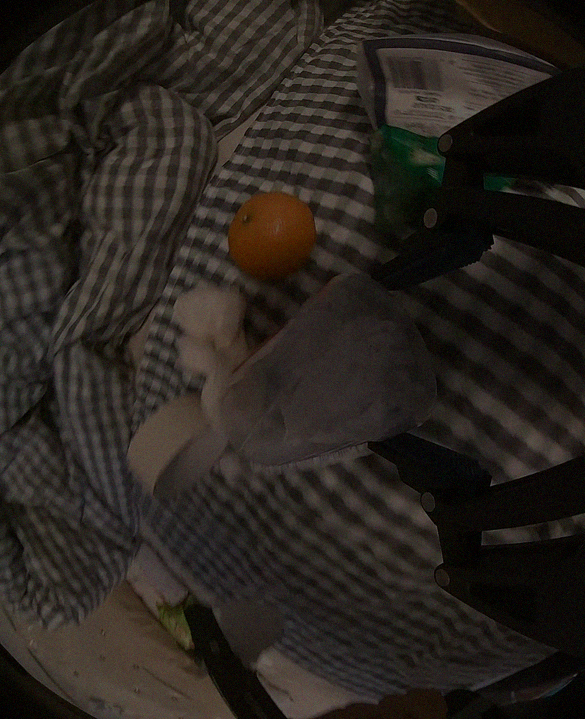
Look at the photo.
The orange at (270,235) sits 5.5 inches from the camera.
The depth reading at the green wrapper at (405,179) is 4.2 inches.
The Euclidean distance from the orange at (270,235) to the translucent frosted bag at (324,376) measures 3.5 inches.
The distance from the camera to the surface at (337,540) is 6.4 inches.
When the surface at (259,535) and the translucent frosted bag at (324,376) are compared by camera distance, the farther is the surface at (259,535).
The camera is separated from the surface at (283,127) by 6.4 inches.
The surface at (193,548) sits 9.4 inches from the camera.
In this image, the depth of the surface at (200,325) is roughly 6.1 inches.
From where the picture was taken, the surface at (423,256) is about 3.1 inches away.
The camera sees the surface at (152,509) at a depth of 10.2 inches.
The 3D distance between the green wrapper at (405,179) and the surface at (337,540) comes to 8.7 inches.
